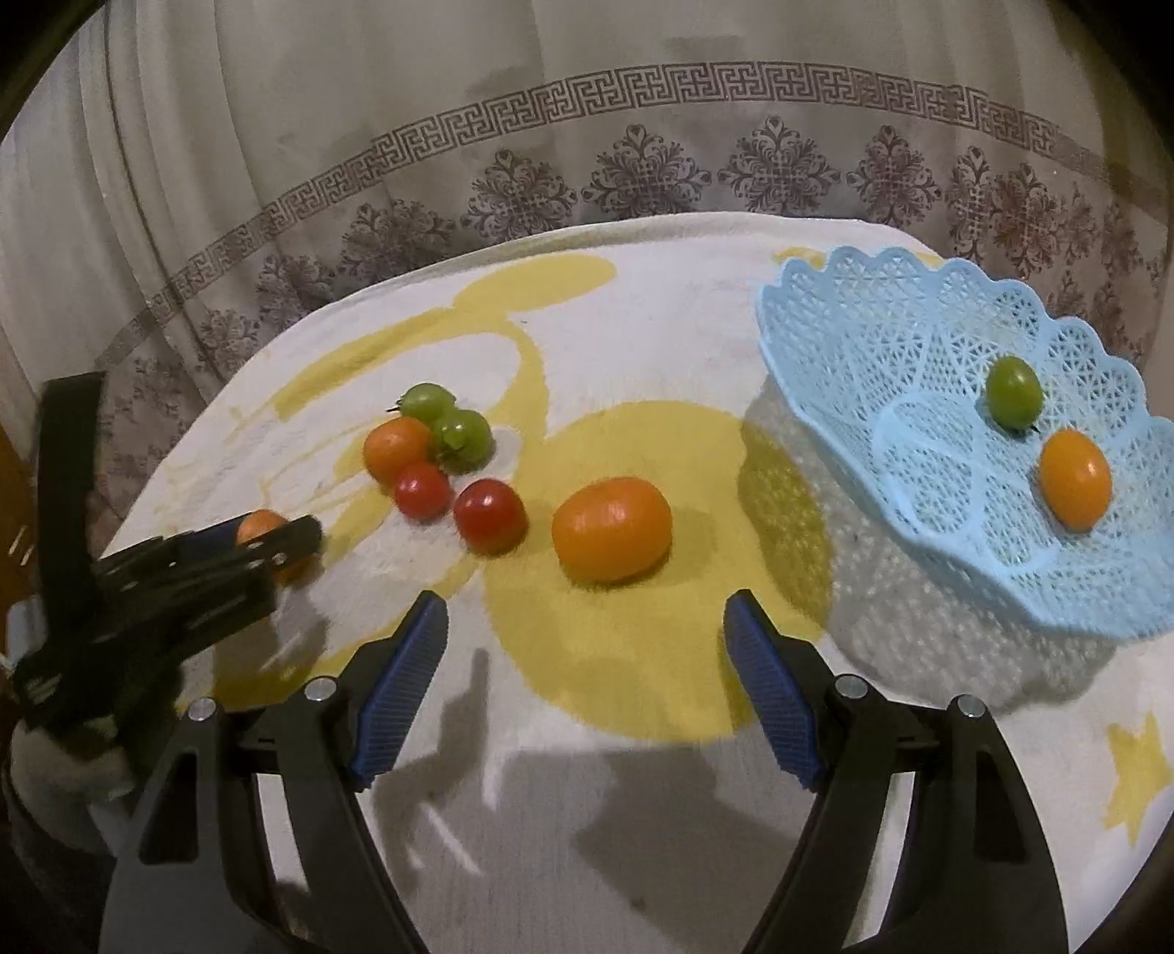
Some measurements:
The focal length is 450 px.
* **the small orange at (401,442) depth from viewpoint:** 205 mm.
* **the orange fruit at (613,528) span across:** 42 mm.
* **sensor-to-green fruit at (462,439) distance:** 207 mm.
